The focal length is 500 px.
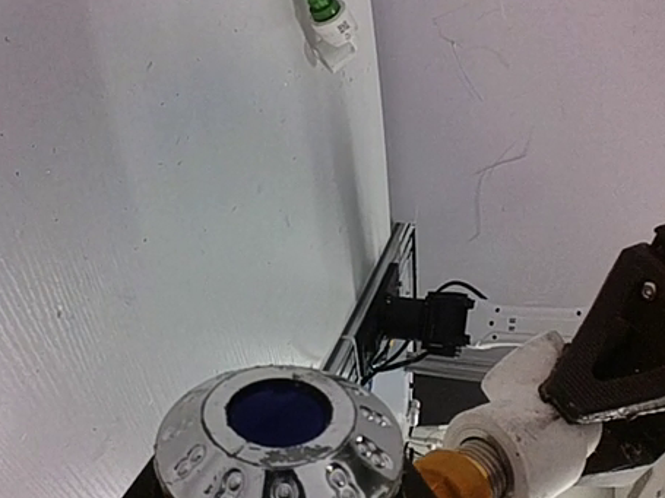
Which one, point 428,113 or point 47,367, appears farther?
point 428,113

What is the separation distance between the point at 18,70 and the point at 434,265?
0.77m

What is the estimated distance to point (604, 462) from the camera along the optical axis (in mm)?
166

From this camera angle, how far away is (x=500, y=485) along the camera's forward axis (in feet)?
0.41

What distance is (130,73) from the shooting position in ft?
0.79

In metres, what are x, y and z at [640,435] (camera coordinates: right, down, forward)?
(0.132, 0.081, 0.176)

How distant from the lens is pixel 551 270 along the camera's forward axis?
804 mm

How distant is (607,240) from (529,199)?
0.511 ft

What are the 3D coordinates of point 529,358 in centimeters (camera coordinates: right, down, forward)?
(6.4, 3.6, 15.1)

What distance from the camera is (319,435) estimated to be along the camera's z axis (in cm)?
6.9

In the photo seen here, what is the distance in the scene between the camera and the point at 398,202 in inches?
32.56

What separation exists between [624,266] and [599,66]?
58.9cm

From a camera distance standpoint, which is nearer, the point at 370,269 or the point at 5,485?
the point at 5,485

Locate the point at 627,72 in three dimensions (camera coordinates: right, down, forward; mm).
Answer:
(432, -244, 603)

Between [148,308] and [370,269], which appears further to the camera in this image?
[370,269]

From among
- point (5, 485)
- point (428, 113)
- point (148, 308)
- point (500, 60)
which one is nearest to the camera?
point (5, 485)

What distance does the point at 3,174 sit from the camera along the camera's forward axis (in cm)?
17.3

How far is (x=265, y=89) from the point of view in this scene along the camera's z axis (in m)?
0.38

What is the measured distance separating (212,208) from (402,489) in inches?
10.80

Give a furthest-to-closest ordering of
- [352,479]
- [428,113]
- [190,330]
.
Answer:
1. [428,113]
2. [190,330]
3. [352,479]

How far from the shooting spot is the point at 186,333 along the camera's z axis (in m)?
0.31

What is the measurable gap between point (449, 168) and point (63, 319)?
0.66m

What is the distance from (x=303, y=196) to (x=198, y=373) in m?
0.21
